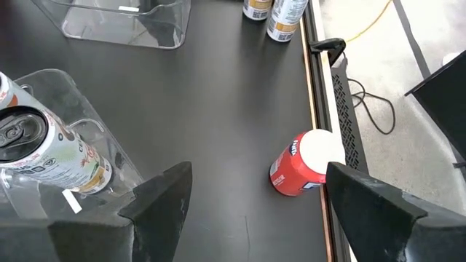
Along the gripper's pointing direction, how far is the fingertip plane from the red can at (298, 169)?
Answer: 14.4 centimeters
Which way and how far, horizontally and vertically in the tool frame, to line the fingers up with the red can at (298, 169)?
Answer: right 6.2 centimeters, down 8.2 centimeters
